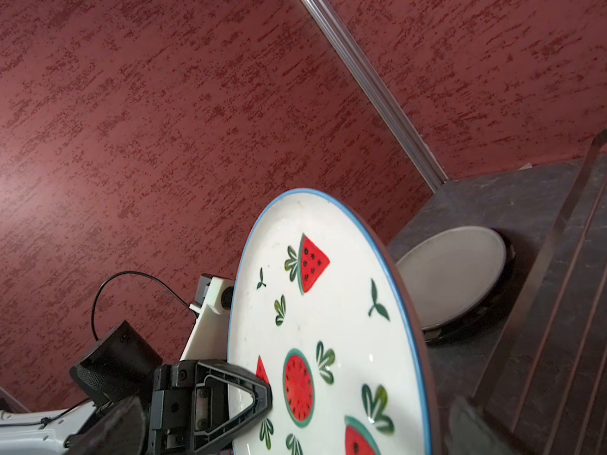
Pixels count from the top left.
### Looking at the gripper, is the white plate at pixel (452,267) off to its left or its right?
Looks like right.

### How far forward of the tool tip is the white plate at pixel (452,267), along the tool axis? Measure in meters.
Around 0.335 m to go.

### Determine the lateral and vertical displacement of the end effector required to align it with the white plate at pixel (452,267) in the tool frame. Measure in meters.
It's 0.246 m to the right and 0.160 m down in the gripper's frame.

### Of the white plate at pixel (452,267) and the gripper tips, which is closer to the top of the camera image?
The white plate at pixel (452,267) is closer to the top edge than the gripper tips.

